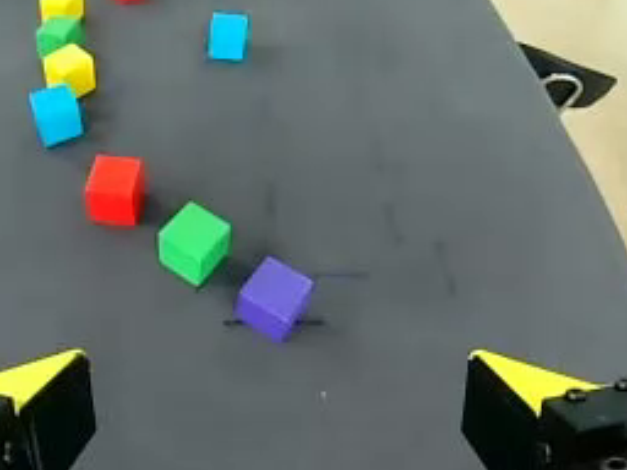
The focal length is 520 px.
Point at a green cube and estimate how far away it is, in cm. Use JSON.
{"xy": [192, 243], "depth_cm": 27.7}
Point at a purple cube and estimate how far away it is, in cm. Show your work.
Pixel: (273, 299)
Endpoints: (254, 329), (290, 270)
Span in the image = sqrt((290 - 254)^2 + (329 - 270)^2) = 69 px
Physical span: about 3.8 cm
Depth = focal length * physical span / span in the image = 520 * 3.8 / 69 = 28.6 cm
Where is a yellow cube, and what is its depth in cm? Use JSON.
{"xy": [67, 67], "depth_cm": 36.2}
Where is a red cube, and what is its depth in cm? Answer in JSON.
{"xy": [116, 184], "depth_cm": 29.5}
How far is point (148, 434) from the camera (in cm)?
23.1
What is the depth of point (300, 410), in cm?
25.3
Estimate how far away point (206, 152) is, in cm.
36.3
